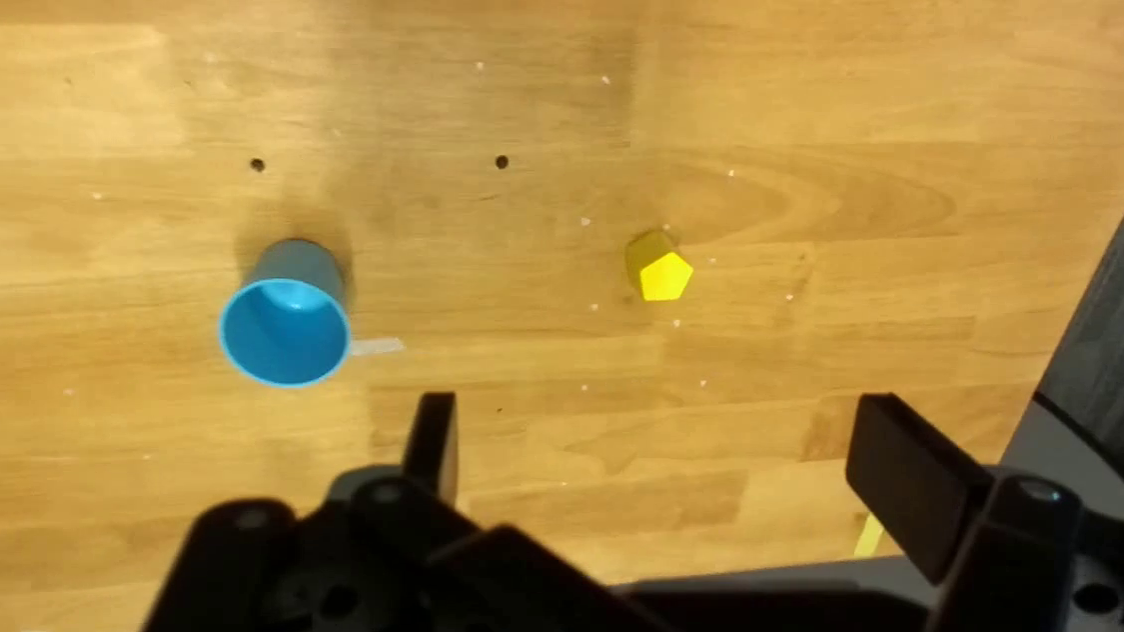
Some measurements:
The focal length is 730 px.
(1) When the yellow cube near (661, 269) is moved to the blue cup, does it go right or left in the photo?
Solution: left
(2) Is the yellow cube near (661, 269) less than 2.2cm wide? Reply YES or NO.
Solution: NO
